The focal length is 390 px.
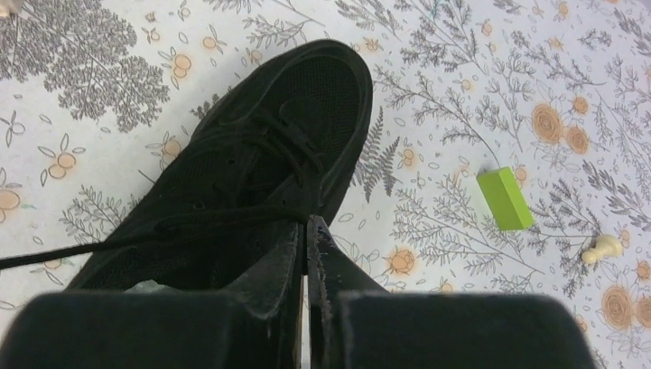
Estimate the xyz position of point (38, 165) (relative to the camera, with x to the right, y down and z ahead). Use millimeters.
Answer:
(-167, -11, 218)

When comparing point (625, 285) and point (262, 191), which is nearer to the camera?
point (262, 191)

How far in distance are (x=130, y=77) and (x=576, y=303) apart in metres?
0.406

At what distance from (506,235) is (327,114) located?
0.211 m

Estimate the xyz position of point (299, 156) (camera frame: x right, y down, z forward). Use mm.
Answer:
(-14, -15, 206)

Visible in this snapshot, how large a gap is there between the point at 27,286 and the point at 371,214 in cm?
22.0

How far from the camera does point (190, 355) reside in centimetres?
3.1

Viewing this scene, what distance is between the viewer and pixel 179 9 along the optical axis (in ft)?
0.865

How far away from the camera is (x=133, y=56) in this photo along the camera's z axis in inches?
9.73

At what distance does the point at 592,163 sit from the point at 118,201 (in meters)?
0.425

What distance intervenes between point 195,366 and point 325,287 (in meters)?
0.054

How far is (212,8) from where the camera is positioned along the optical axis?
273 mm

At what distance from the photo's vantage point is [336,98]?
0.741 ft

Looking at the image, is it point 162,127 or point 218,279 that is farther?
point 162,127

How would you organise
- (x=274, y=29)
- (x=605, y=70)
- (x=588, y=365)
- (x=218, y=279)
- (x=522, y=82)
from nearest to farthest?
(x=588, y=365) → (x=218, y=279) → (x=274, y=29) → (x=522, y=82) → (x=605, y=70)

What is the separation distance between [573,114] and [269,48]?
1.023 feet

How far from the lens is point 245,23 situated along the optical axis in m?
0.280

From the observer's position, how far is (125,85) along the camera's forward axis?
0.243 m

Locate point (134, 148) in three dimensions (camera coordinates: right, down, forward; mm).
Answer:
(-120, -22, 239)

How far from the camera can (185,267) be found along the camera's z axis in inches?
6.79

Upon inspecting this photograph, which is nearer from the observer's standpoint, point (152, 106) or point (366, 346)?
point (366, 346)

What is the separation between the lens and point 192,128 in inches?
10.03

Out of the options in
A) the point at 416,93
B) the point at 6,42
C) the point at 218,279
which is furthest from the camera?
the point at 416,93
